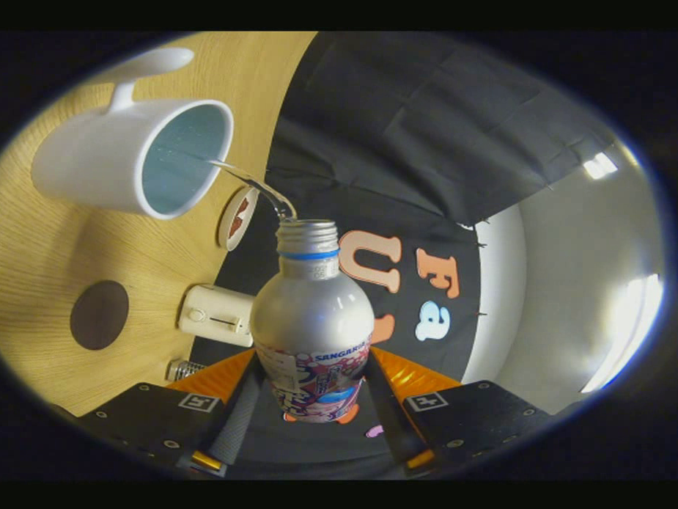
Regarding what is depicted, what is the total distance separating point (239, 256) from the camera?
0.769m

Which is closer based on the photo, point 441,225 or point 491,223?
point 441,225

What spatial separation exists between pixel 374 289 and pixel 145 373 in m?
0.802

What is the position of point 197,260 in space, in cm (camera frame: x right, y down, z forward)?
(-29.4, 1.2, 43.9)

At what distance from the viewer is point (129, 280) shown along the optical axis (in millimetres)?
193

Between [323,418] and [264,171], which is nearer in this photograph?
[323,418]

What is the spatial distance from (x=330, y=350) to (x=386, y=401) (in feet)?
0.130

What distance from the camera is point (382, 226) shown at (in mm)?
995

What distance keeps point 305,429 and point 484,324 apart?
155.4cm

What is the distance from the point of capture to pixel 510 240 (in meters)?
1.654

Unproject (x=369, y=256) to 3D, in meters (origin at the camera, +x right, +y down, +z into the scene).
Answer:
(0.119, 0.008, 0.944)

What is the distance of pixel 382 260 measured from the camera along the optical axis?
956mm

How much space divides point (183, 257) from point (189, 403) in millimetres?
372

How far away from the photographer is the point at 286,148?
0.798 m

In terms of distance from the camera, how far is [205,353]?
2.072 feet

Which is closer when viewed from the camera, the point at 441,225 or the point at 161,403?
the point at 161,403

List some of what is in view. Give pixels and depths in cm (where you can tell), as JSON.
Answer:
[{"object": "round printed coaster", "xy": [237, 218]}, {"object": "cup", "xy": [137, 157]}, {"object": "bottle", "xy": [312, 343], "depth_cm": 9.6}, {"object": "dark round disc", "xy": [99, 315]}, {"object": "wooden worktop", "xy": [30, 264]}, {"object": "thin clear stream", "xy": [250, 185]}]

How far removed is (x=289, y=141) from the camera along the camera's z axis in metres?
0.769
